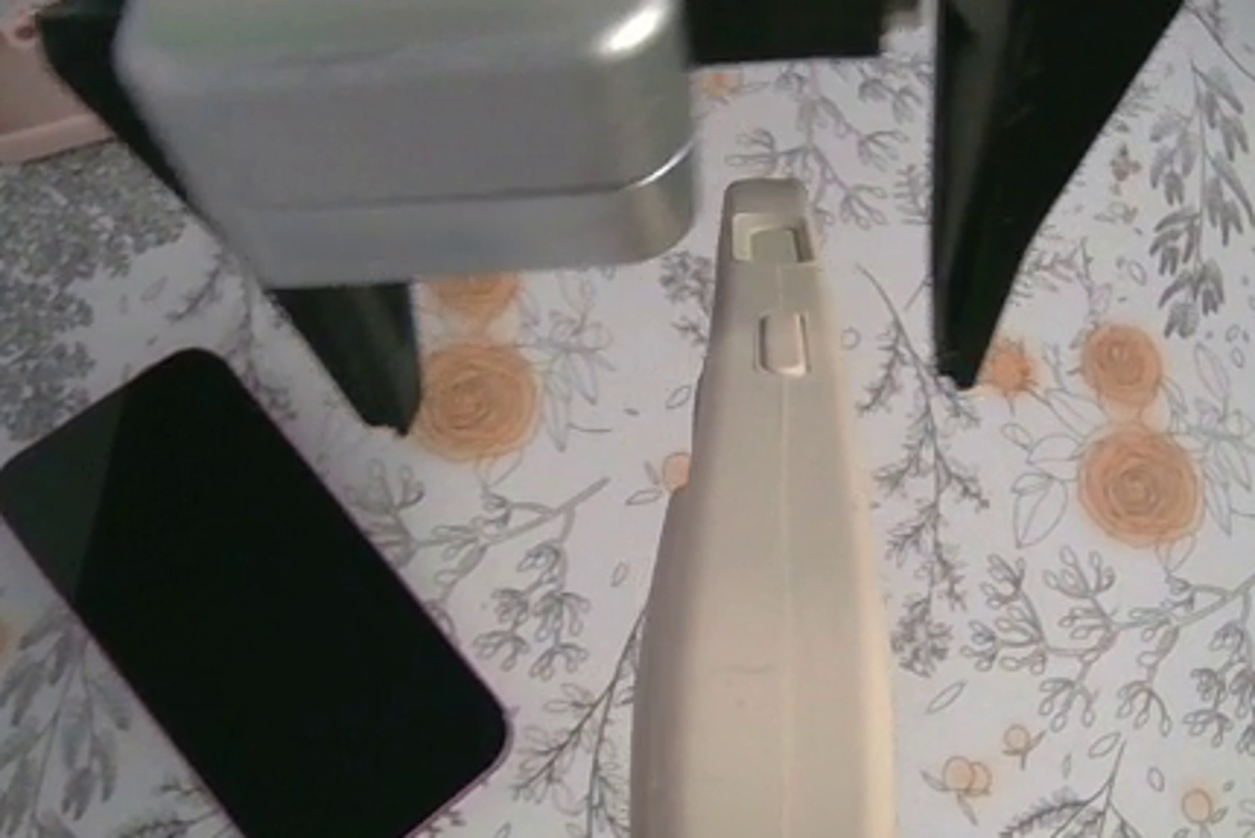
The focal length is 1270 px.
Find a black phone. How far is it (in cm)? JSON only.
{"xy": [284, 655], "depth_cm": 33.1}
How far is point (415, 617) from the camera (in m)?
0.34
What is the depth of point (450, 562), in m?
0.35
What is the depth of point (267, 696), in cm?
32.7
